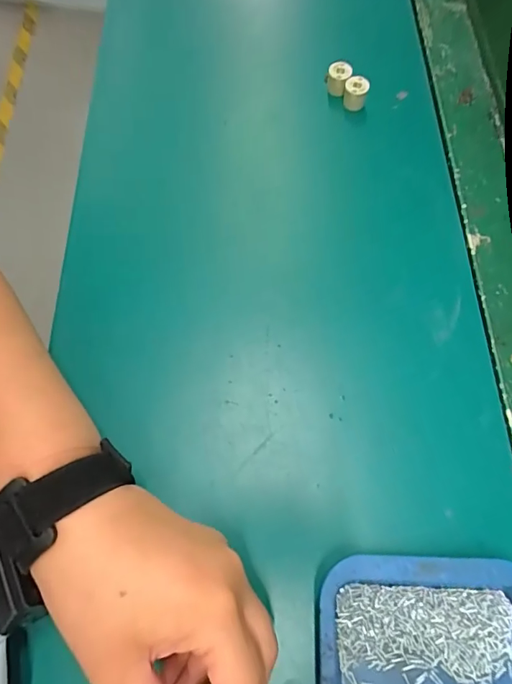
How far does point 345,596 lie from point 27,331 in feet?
0.767

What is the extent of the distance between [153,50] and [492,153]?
0.268 metres

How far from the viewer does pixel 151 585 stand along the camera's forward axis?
0.184 m

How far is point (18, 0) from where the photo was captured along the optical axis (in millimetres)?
1199

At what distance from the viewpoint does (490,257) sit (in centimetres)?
32.3

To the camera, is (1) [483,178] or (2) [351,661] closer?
(2) [351,661]

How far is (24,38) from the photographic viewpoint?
1.347 m

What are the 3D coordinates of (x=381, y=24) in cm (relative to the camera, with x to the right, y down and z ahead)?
(11.9, -30.0, 41.4)

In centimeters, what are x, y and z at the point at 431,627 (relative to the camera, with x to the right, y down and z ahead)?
(9.4, 15.2, 23.4)

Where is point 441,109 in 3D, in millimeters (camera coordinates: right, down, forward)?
(158, -197, 373)

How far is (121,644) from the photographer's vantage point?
0.180m

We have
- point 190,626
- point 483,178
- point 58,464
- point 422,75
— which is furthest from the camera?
point 422,75

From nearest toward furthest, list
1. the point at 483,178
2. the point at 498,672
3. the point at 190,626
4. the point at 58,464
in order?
the point at 190,626 → the point at 58,464 → the point at 498,672 → the point at 483,178

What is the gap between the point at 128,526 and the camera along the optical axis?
20.2 centimetres

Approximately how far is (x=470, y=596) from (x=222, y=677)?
5.64 inches

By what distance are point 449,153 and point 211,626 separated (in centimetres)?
36.8

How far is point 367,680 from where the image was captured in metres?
0.230

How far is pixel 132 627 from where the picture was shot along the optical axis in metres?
0.179

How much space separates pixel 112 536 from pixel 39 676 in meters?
0.111

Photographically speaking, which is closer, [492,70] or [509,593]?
[509,593]

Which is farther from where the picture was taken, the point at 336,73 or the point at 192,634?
the point at 336,73

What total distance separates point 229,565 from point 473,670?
147 millimetres

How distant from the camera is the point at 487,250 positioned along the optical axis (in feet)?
1.068
